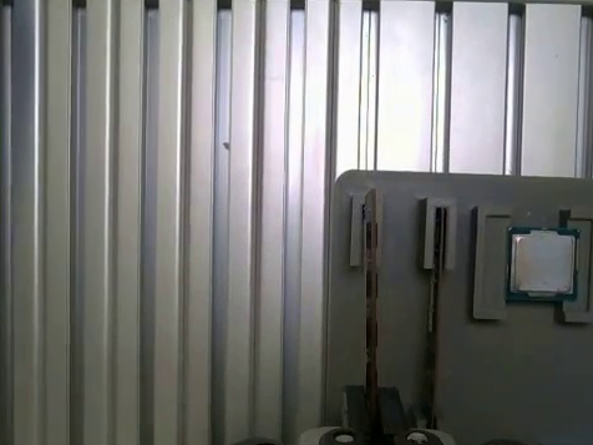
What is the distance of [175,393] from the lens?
272 mm

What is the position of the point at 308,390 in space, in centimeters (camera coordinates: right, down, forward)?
(0.7, 9.2, 26.5)

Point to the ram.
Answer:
(370,307)

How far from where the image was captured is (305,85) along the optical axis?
270 millimetres

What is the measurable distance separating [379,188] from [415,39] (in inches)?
3.29

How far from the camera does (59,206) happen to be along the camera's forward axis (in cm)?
28.0

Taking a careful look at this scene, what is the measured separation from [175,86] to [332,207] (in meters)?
0.107

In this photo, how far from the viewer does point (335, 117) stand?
26.7 centimetres

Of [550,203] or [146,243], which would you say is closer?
[550,203]

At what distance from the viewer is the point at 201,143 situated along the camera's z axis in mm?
274

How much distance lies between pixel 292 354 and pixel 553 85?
20.2 cm

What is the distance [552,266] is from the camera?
238 mm

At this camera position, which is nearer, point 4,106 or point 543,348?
point 543,348

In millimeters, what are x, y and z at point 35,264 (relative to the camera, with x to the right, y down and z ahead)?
(-144, 24, 281)

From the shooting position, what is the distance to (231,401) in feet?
0.884

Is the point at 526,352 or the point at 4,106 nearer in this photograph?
the point at 526,352

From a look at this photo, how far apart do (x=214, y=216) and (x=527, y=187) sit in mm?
168

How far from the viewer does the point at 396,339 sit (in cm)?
25.7

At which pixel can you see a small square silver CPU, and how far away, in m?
[542,262], 0.239 m
